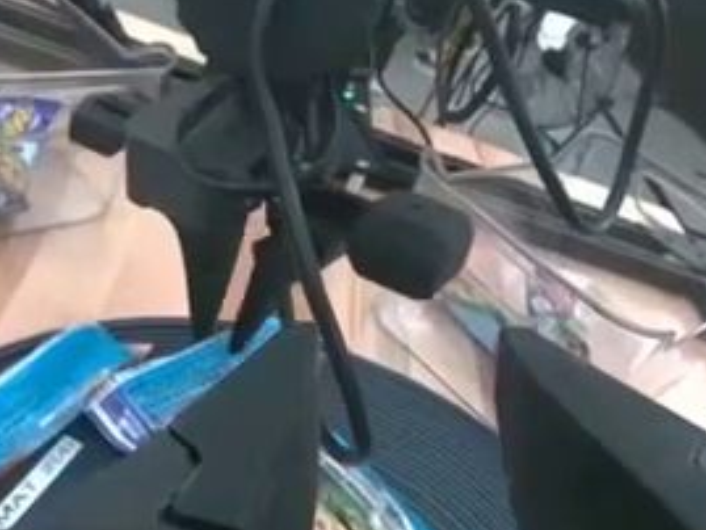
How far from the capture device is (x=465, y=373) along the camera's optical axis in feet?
1.697

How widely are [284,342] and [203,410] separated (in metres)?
0.022

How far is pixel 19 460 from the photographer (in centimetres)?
34.1

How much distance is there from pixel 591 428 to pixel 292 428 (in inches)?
1.05

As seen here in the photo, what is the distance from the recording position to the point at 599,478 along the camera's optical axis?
0.076m

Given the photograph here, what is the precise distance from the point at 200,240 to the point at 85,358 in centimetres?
7.3

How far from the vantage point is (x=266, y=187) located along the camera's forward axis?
0.306 meters

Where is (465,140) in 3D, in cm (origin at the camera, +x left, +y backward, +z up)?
(-10.7, -81.3, 12.0)

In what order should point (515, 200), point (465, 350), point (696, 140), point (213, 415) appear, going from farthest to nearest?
1. point (696, 140)
2. point (515, 200)
3. point (465, 350)
4. point (213, 415)

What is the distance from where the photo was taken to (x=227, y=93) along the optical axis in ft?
1.023

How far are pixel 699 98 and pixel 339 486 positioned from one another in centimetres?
423.7

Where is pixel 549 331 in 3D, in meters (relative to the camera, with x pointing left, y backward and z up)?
(-0.116, -0.510, -0.039)

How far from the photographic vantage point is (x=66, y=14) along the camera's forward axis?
1.861 feet

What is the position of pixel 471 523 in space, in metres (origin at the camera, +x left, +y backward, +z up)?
(-0.056, -0.419, -0.123)

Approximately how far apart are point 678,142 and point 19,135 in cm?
411.2

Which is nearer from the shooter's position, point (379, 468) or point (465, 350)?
point (379, 468)

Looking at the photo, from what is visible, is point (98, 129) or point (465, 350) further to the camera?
point (465, 350)

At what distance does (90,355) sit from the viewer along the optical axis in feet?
1.247

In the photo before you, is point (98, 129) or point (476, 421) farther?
point (476, 421)

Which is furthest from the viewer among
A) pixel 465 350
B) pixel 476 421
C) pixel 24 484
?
pixel 465 350

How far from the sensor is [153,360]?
408 millimetres

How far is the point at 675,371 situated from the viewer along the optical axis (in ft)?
2.031

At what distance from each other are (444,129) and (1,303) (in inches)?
19.43
